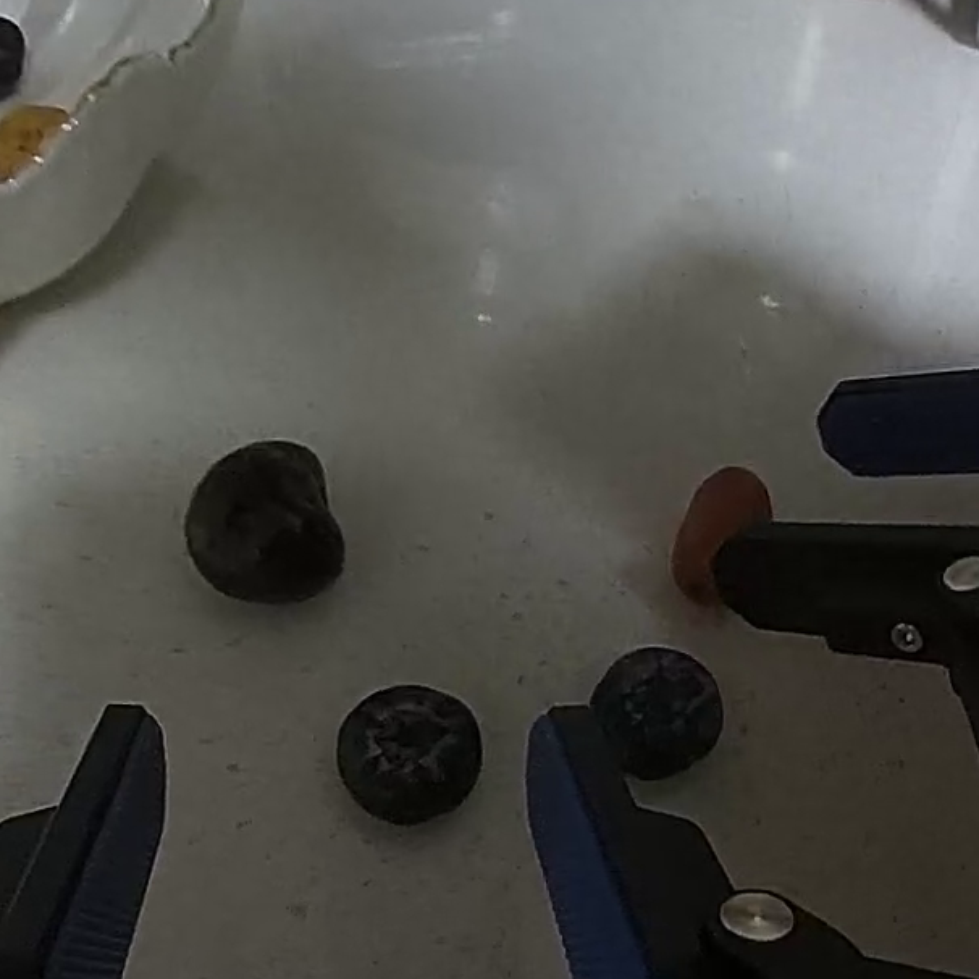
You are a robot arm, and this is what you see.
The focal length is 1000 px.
Measured against the dark blueberry near 407,753, the scalloped bowl near 97,184 falls to the left in the image.
The answer for where the larger dark wrinkled fruit near 267,522 is vertically in the image relative to the dark blueberry near 407,753 is up.
from the camera's view, the larger dark wrinkled fruit near 267,522 is, relative to the scalloped bowl near 97,184, on the right.
For the scalloped bowl near 97,184 versus the larger dark wrinkled fruit near 267,522 in the camera frame, the vertical direction is up.
